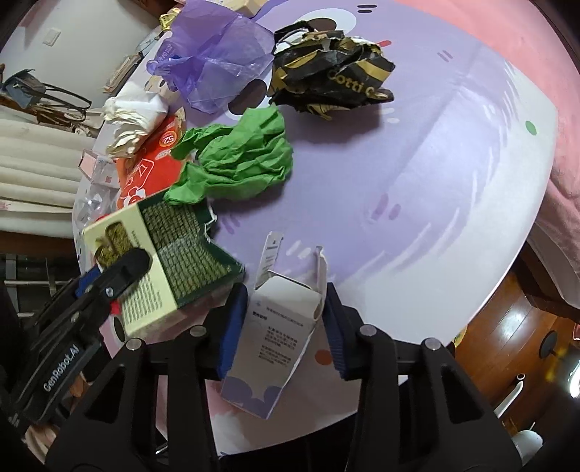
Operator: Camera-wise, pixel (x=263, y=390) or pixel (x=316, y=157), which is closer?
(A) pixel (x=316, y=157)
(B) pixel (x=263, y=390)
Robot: B
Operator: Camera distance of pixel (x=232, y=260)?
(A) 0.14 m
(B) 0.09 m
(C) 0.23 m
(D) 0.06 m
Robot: A
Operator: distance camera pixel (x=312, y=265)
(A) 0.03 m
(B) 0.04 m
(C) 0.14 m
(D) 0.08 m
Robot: C
